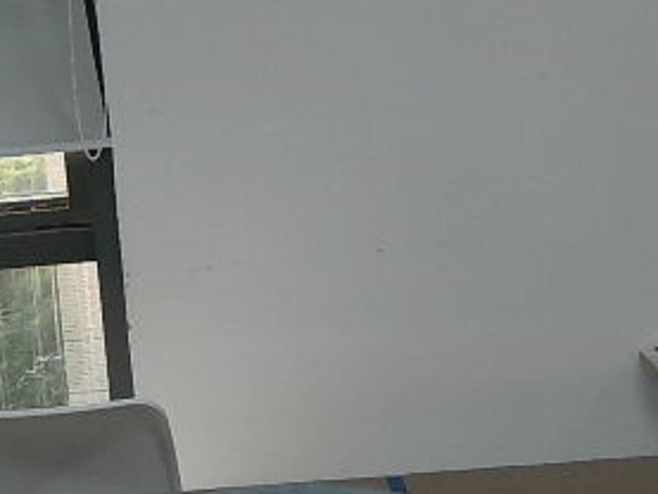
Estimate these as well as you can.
Prompt: Could you estimate how far point (290, 279) is from the camera? Say it as you would aloud.
Response: One hundred seventy-seven centimetres.

Prompt: distance from camera to point (597, 257)? Say it as you would aloud.
Response: One hundred eighty centimetres.

Prompt: Need depth of point (568, 8) from the camera. Say it as you would aloud.
Response: One hundred seventy-seven centimetres.

Prompt: Can you tell how far point (400, 17) is from the camera? Say it as you would aloud.
Response: One hundred seventy-five centimetres.

Prompt: Depth reading at point (172, 51)? Say it as you would aloud.
Response: One hundred seventy-three centimetres.

